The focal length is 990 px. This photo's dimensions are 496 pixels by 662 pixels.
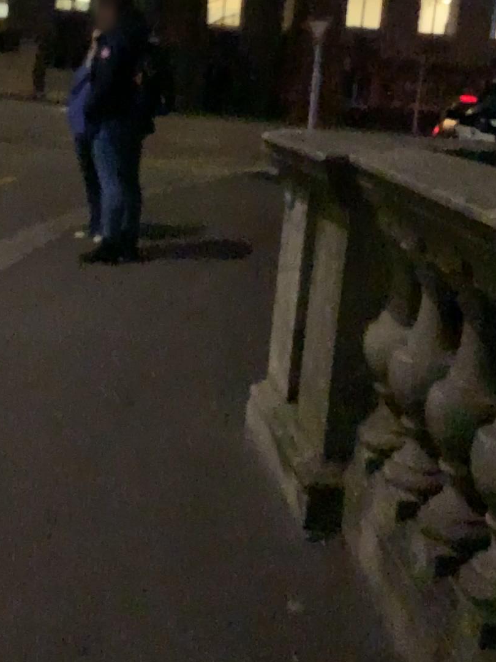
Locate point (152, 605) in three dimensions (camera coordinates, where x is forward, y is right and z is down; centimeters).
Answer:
(243, -23, 65)

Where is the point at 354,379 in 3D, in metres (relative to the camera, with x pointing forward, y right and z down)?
(2.72, 0.29, 0.13)

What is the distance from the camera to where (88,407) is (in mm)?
3665

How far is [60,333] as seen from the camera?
4.62 meters

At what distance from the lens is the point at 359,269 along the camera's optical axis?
2.63m

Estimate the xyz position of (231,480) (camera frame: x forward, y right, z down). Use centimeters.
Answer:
(315, -6, 46)

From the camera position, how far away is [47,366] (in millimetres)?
4104

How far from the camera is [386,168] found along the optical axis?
7.44 ft

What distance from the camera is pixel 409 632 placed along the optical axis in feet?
7.36

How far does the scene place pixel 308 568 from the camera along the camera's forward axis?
2.67 m

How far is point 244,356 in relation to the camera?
4450 mm

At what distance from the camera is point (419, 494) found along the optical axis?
2415mm
